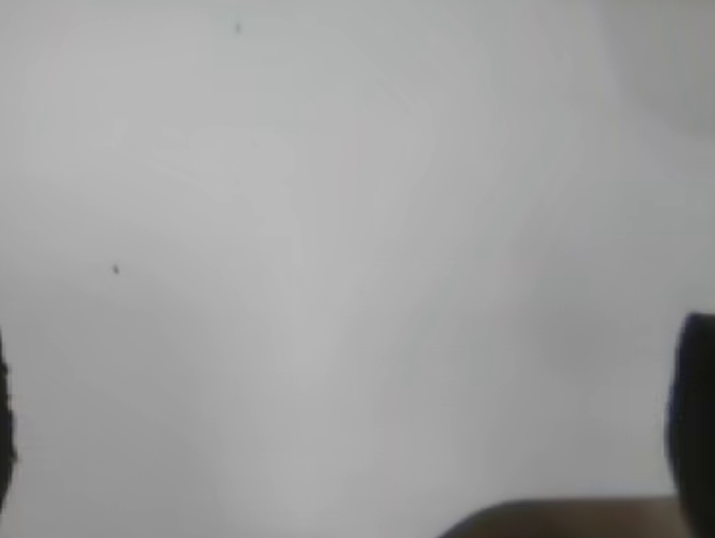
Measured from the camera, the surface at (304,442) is 32.7 cm away.
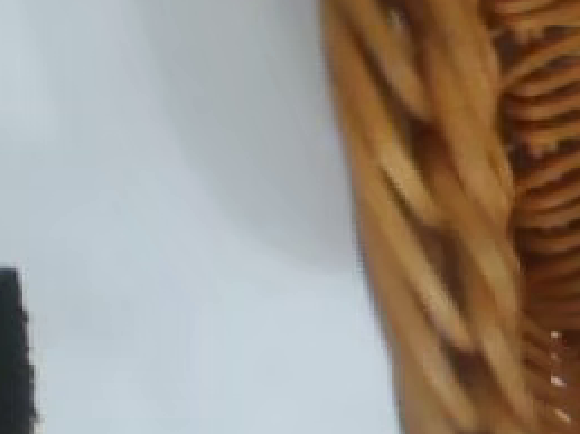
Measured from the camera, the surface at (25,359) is 12.7 cm away.
